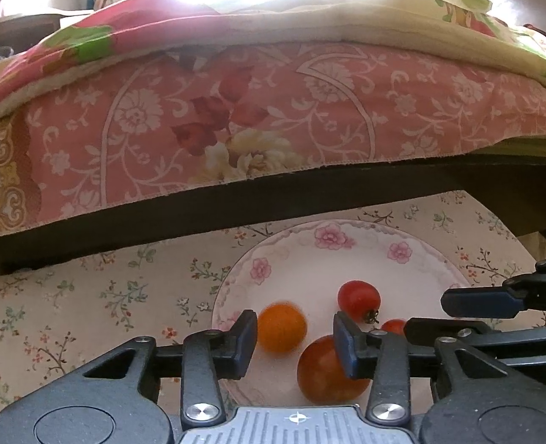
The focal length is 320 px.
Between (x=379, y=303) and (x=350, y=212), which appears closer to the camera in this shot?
(x=379, y=303)

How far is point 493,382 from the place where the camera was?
0.057 m

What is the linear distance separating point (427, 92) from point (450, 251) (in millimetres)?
136

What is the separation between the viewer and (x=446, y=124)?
0.242 m

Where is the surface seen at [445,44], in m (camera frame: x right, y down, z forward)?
(0.152, -0.166, 0.223)

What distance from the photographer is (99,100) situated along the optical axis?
195 millimetres

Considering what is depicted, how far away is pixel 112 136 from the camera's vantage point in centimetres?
20.5

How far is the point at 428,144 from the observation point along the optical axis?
0.808 ft

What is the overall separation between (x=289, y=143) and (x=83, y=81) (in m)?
0.166

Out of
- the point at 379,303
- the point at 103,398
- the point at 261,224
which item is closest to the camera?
the point at 103,398

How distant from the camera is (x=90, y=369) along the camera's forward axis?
0.073 m

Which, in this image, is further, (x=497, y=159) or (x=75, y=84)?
(x=497, y=159)

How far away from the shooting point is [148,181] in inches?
8.67

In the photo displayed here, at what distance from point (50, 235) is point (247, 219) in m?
0.171

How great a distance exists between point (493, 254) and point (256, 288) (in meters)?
0.200

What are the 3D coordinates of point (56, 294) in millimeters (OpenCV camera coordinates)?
(-175, 54, 206)

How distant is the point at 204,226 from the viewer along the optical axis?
9.90 inches

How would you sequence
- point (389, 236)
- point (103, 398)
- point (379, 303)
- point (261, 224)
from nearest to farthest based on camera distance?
point (103, 398) < point (379, 303) < point (389, 236) < point (261, 224)

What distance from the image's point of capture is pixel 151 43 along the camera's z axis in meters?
0.179

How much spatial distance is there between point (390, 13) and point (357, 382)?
0.861ft

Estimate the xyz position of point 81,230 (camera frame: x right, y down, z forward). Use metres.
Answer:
(-0.156, 0.004, 0.224)

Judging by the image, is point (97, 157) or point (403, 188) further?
point (403, 188)

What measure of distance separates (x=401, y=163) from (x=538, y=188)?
0.848 feet
